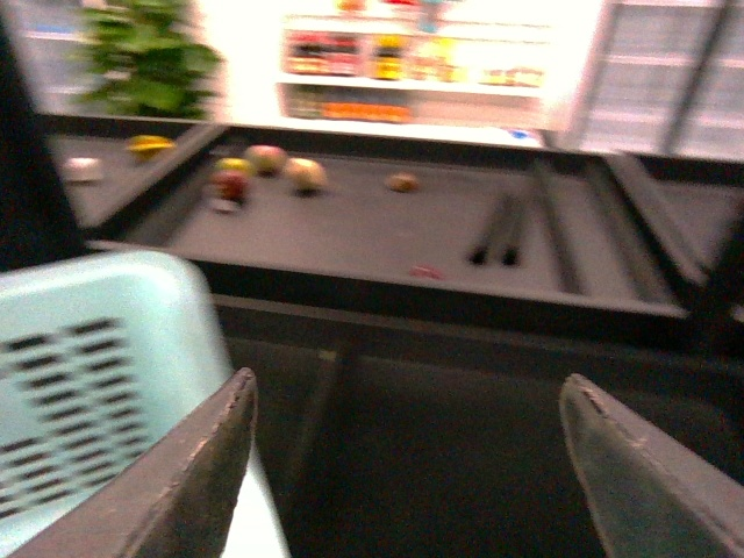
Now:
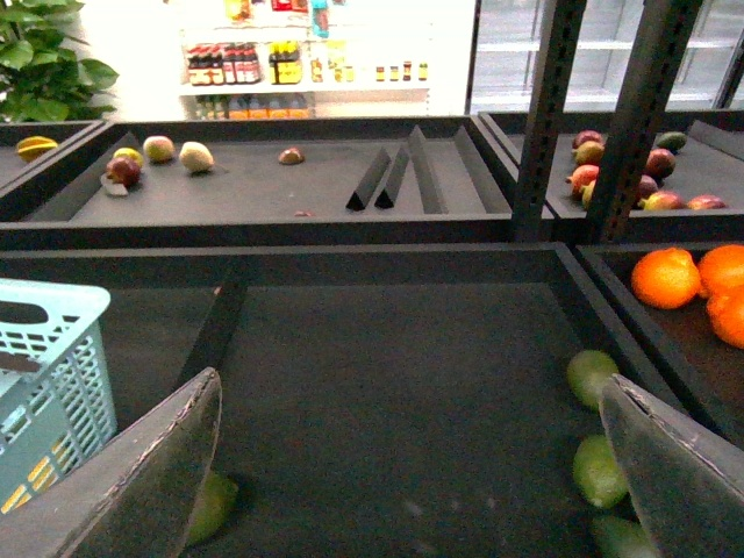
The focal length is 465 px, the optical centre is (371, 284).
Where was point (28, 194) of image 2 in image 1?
[141, 204]
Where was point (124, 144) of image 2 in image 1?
[236, 153]
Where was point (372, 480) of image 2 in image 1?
out of view
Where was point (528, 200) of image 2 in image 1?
[714, 308]
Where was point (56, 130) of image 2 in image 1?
[169, 128]
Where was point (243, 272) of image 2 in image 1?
[360, 341]
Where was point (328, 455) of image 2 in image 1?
out of view
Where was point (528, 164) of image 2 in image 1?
[727, 270]
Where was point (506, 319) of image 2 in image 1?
hidden
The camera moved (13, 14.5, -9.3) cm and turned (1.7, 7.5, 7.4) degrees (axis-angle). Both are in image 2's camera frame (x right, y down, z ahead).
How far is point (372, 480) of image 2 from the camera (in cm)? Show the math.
Same point in image 1: out of view, so can't triangulate
Estimated depth ≈ 52.3 cm
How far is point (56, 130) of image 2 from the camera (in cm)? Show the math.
Same point in image 1: (169, 128)
Lens distortion: small
Corrected for the turn = (169, 128) rotated by (-1.7, -7.5, -7.4) degrees = (75, 166)
Disparity in y = 166 − 130 = 36 px
Pixels from centre = 166 − 284 = -118 px
Depth = (focal length × move down − pixels from centre × move ahead) / disparity = (465 × 14.5 − (-118) × (-9.3)) / 36 = (6742.5 − 1097.4) / 36 = 5645.1 / 36 = 156.8 cm
